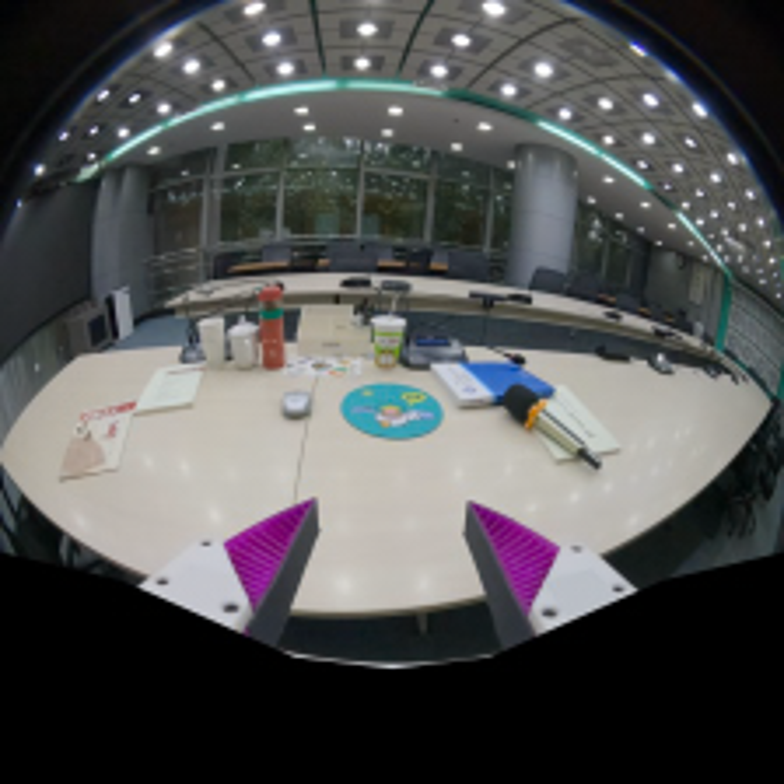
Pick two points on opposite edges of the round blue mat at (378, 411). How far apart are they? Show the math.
Actual span ≈ 22.0 cm
Opposite edges: (341, 411), (442, 411)
Apparent span = 442 − 341 = 101 px
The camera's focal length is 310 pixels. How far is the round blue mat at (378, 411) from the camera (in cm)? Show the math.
Depth = focal length × actual span / apparent span = 310 × 22.0 / 101 = 67.5 cm
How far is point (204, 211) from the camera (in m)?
3.782
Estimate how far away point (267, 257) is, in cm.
403.3
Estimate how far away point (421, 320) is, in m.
2.281
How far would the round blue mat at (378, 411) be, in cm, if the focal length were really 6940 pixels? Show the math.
Depth = focal length × actual span / apparent span = 6940 × 22.0 / 101 = 1511.7 cm
